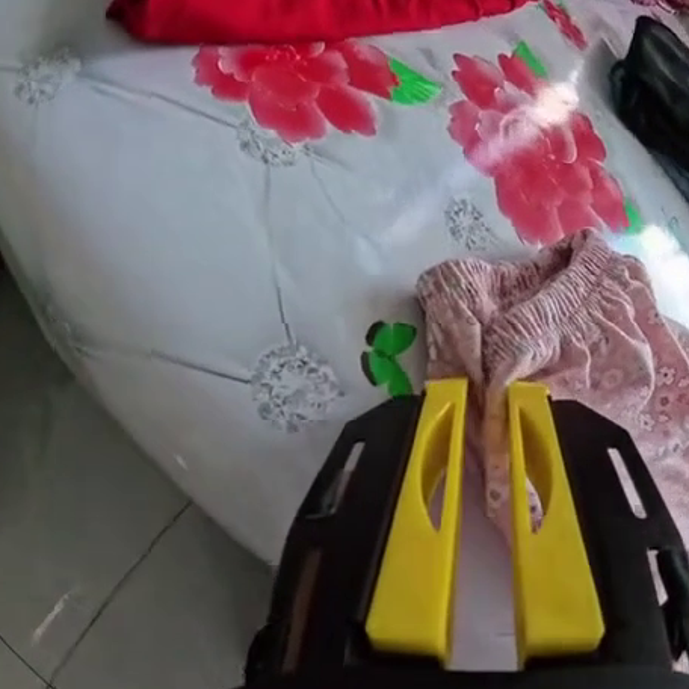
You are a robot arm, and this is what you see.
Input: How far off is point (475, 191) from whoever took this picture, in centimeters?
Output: 23 cm.
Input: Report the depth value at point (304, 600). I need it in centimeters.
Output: 7 cm.
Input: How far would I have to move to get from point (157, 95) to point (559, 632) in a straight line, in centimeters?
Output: 23 cm.
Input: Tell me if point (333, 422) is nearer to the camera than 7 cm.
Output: No.
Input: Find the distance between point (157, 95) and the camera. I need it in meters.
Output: 0.17 m.
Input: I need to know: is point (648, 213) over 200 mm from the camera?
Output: Yes.
